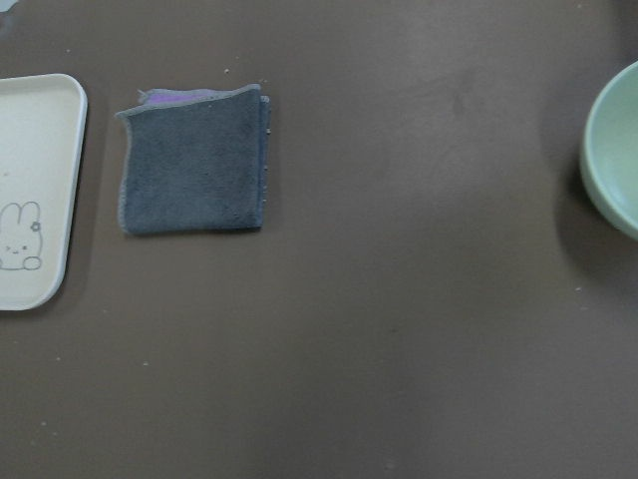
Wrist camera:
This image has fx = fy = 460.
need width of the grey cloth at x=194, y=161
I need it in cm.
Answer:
12.5
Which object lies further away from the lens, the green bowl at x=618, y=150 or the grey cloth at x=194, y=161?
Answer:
grey cloth
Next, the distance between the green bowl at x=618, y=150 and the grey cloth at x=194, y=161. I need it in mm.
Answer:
325
